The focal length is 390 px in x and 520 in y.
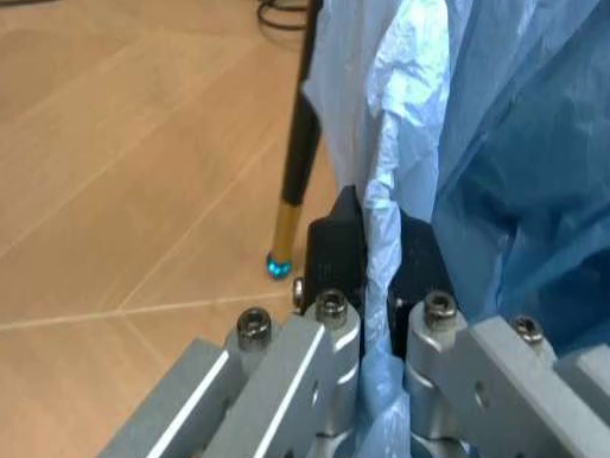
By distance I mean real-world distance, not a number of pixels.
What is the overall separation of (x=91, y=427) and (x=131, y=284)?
123mm

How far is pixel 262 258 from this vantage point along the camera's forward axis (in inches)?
20.31

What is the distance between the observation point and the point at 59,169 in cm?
53.7

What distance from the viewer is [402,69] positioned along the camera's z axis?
103mm

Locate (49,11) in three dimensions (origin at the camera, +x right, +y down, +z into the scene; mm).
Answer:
(-431, -277, 670)

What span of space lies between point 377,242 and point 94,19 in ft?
2.434

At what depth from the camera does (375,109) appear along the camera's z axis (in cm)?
10.6

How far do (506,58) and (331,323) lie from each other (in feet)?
0.399

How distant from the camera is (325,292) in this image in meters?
0.091

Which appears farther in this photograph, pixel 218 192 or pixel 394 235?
pixel 218 192

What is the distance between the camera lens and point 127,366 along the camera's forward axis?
0.437m

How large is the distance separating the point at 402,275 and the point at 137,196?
1.646 feet

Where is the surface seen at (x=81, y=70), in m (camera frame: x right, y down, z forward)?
(-0.348, -0.186, 0.620)

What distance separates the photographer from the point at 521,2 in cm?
14.0

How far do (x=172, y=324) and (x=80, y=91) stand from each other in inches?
13.09

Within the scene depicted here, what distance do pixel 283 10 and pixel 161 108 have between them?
297mm

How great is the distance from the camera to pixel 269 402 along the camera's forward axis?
69 millimetres

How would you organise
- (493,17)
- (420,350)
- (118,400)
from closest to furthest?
1. (420,350)
2. (493,17)
3. (118,400)

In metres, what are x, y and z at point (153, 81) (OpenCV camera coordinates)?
(-0.241, -0.178, 0.628)

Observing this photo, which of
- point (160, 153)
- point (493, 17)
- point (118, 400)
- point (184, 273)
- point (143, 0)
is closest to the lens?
point (493, 17)

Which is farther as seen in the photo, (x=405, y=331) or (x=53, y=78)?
(x=53, y=78)

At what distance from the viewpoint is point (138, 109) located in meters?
0.599
